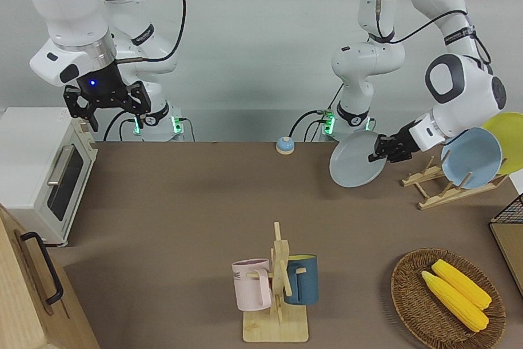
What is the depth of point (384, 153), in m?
0.966
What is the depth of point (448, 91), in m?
0.785
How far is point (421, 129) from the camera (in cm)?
83.0
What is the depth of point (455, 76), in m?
0.775
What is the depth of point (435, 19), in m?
0.870
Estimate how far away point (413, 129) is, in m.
0.826
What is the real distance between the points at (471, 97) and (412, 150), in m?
0.185
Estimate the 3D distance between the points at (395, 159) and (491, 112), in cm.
27.4
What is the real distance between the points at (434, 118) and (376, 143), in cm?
15.4
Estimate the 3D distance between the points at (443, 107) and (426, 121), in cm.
4.5
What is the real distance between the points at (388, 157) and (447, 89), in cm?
23.8
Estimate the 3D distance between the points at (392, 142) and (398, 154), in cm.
5.0
